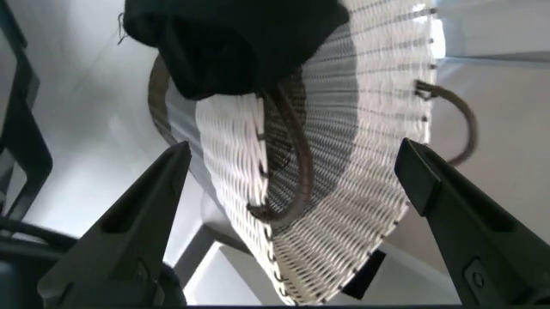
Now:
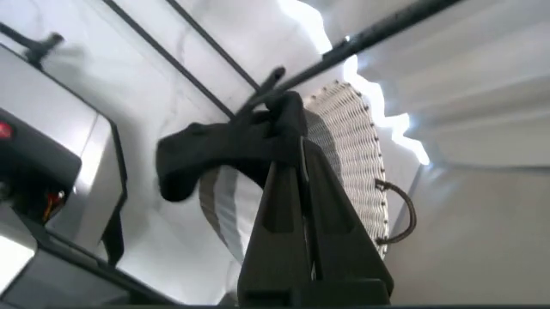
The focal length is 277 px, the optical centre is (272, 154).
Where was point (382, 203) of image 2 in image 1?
[424, 119]
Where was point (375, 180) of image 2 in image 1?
[417, 83]
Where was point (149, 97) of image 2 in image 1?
out of view
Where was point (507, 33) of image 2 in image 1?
out of view
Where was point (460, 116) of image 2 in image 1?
out of view
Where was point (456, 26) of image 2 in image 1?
out of view
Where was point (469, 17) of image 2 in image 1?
out of view
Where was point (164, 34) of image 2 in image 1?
out of view
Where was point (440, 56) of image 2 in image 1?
out of view
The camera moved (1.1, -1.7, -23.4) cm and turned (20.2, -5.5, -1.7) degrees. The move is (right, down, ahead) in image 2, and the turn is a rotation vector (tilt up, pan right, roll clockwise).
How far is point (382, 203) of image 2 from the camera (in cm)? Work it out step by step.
In image 1: (424, 119)
Lens distortion: small
Corrected for the turn = (424, 119) rotated by (-20.2, 5.5, 1.7) degrees = (464, 224)
Shift in x = 464 - 382 = 82 px
Pixels from centre = 464 - 272 = 192 px
Depth = (focal length * move right - pixels from centre * move ahead) / shift = (277 * 1.1 - 192 * (-23.4)) / 82 = (304.7 - (-4492.8)) / 82 = 4797.5 / 82 = 58.5 cm
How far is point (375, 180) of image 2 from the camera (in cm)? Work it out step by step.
In image 1: (417, 83)
Lens distortion: small
Corrected for the turn = (417, 83) rotated by (-20.2, 5.5, 1.7) degrees = (449, 186)
Shift in x = 449 - 375 = 74 px
Pixels from centre = 449 - 272 = 177 px
Depth = (focal length * move right - pixels from centre * move ahead) / shift = (277 * 1.1 - 177 * (-23.4)) / 74 = (304.7 - (-4141.8)) / 74 = 4446.5 / 74 = 60.1 cm
